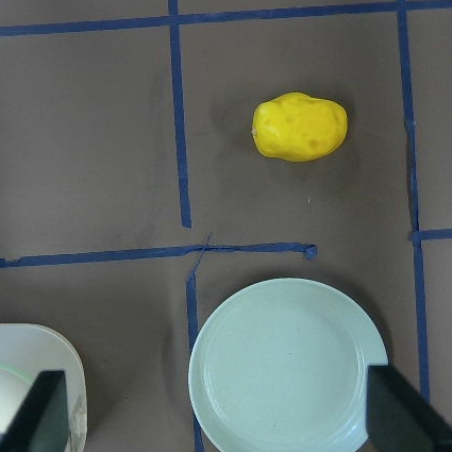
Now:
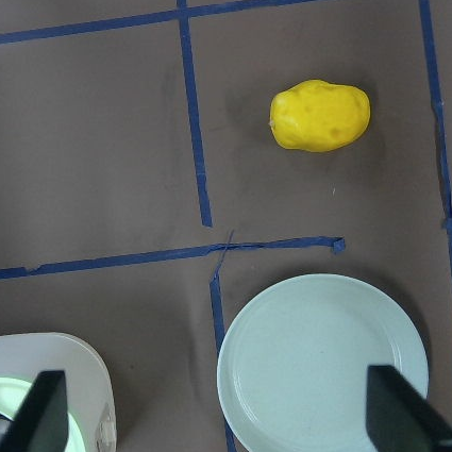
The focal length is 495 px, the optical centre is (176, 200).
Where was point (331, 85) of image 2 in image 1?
[312, 99]
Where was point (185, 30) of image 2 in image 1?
[175, 36]
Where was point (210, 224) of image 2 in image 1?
[189, 226]
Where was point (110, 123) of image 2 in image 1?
[97, 122]
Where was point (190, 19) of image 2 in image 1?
[181, 26]
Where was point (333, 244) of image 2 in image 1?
[306, 250]
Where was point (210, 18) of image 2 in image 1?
[200, 26]
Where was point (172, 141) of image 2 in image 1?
[157, 143]
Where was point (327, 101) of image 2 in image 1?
[307, 114]
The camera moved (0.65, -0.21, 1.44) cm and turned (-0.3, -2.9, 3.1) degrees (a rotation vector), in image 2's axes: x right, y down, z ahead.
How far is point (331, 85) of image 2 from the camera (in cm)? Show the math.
Match in image 1: (312, 99)
Lens distortion: small
Without the rotation = (312, 99) rotated by (0.3, 2.9, -3.1) degrees = (334, 87)
Disparity in x = 334 − 331 = 3 px, too small to triangulate
Depth by eye ≈ 44.7 cm
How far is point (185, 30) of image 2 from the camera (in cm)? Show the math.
Match in image 1: (175, 36)
Lens distortion: small
Without the rotation = (175, 36) rotated by (0.3, 2.9, -3.1) degrees = (191, 33)
Disparity in x = 191 − 185 = 6 px, too small to triangulate
Depth by eye ≈ 49.6 cm
